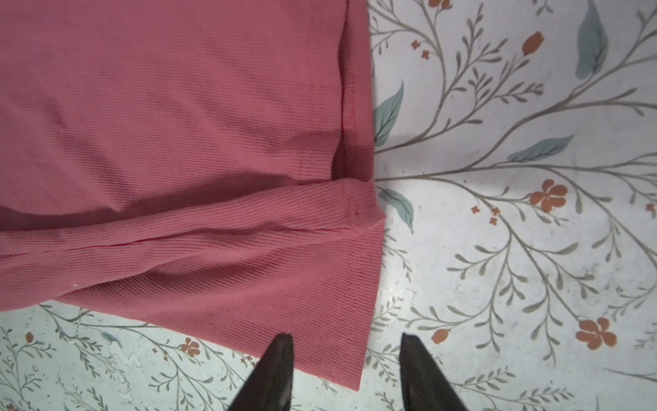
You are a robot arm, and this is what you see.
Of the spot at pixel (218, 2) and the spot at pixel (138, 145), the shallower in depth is the spot at pixel (218, 2).
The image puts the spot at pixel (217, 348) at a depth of 215 mm.
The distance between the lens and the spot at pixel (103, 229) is 192 mm.
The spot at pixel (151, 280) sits 197 mm from the camera.
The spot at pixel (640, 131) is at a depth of 117 mm.
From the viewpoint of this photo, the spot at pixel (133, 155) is 189 mm away.
